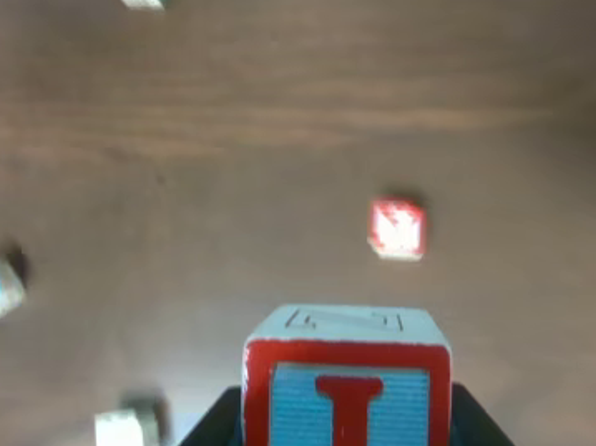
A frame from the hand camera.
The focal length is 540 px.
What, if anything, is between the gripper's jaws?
A red-edged block with a letter on it
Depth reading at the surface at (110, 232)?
42.1 cm
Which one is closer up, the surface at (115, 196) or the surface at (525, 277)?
The surface at (525, 277)
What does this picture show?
A dark gripper at the bottom holds a red-edged letter block above a blurry brown surface where a few other small blocks are scattered.
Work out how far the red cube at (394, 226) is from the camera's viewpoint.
35.9 cm
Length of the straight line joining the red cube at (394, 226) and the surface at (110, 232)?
21.6 cm
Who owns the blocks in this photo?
The photo can't tell us that
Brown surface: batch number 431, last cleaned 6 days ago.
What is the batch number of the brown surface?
431
